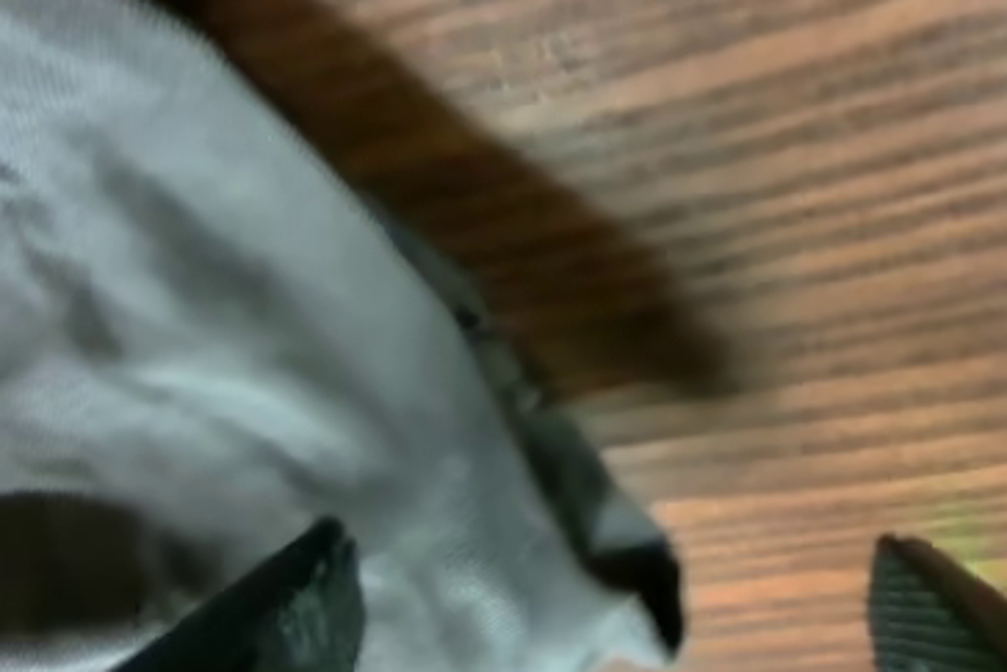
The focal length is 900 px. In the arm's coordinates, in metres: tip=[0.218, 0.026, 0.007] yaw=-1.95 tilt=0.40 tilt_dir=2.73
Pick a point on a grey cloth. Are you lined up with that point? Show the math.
Grey cloth: pixel (109, 358)
Where the gripper would land: (615, 413)
Offset right in the picture ≈ -0.052 m
Offset up in the picture ≈ 0.017 m
Picture right, in the arm's axes = (cos(yaw), sin(yaw)) = (cos(-1.95), sin(-1.95)) = (-0.370, -0.929)
Picture up, in the arm's axes = (-sin(yaw), cos(yaw)) = (0.929, -0.370)
Move = offset right × picture right + offset up × picture up = -0.052 × (-0.370, -0.929) + 0.017 × (0.929, -0.370) = (0.035, 0.042) m
Target = tip + move = (0.218, 0.026) + (0.035, 0.042) = (0.253, 0.068) m
Distance to move = √(0.035² + 0.042²) = 0.055 m
Lined up (within 0.02 m)? 0.055 ≥ 0.02, so no
